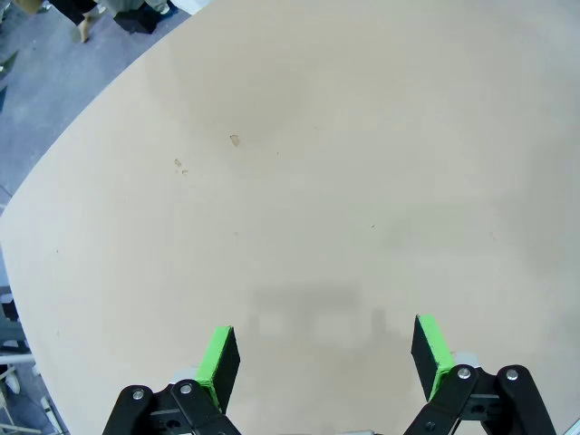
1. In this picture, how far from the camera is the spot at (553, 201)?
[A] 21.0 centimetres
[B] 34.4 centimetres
[A] 21.0 centimetres
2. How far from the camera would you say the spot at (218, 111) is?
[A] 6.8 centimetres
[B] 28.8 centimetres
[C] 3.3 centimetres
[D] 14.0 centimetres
[B] 28.8 centimetres
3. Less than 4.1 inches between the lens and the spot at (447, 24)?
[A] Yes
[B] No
[B] No
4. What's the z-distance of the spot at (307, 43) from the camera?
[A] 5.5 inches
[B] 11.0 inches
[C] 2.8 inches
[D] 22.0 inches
[B] 11.0 inches
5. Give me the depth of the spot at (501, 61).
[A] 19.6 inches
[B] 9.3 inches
[B] 9.3 inches
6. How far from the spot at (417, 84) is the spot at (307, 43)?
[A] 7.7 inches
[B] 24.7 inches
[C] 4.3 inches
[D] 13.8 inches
[C] 4.3 inches
